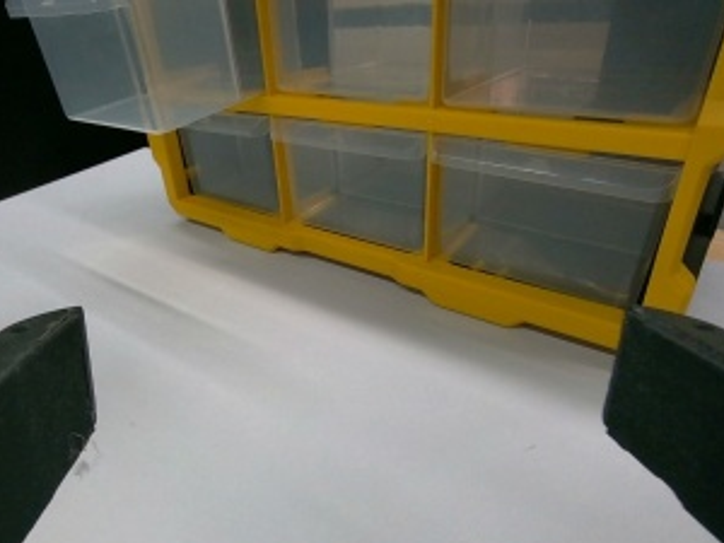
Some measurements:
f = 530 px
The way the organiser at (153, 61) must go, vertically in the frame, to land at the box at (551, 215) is down.
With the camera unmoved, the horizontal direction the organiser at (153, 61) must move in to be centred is right.
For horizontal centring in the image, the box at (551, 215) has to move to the left.
